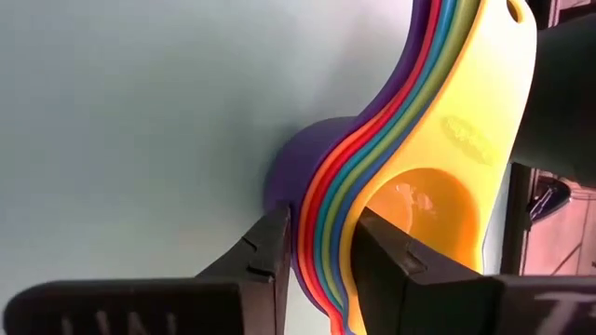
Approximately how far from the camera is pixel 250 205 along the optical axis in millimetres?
147

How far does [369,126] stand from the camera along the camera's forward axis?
90mm

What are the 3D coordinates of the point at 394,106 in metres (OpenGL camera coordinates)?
(0.029, 0.017, -0.088)

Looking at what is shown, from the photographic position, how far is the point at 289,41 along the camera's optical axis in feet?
0.477

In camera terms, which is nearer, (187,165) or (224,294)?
(224,294)

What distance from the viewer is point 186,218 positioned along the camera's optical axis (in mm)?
131

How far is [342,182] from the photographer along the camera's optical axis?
89 millimetres

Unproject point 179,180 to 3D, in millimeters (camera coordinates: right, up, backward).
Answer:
(-48, -6, -126)

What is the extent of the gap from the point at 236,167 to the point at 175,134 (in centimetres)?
3.1

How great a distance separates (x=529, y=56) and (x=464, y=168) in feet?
0.136

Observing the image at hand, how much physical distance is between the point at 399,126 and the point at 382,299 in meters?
0.046

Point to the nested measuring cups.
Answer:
(409, 177)

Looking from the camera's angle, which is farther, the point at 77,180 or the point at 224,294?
the point at 77,180

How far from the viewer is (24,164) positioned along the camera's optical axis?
97mm

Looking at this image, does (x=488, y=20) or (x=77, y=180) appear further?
(x=77, y=180)

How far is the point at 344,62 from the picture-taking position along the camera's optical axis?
167 mm

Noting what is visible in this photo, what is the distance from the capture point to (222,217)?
14.0 cm

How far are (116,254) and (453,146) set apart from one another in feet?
0.414
